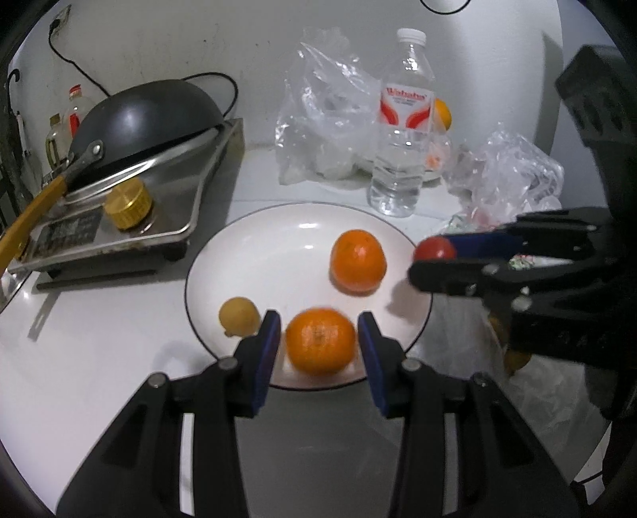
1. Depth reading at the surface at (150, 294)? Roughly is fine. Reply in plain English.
The camera is 18cm from the surface at (150, 294).
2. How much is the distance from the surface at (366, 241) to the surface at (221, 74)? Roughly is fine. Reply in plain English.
51cm or so.
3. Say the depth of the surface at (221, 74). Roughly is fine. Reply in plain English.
It's roughly 39cm from the lens.
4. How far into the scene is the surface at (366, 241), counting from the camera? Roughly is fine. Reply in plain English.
Close to 16cm.
